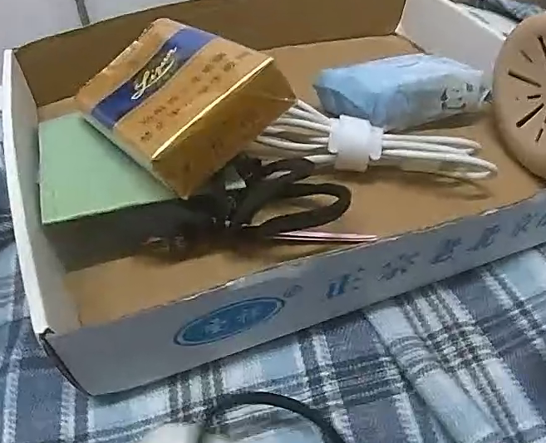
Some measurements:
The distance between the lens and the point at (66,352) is 12 cm.
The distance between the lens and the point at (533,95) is 22 cm.
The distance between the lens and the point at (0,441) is 13 cm.
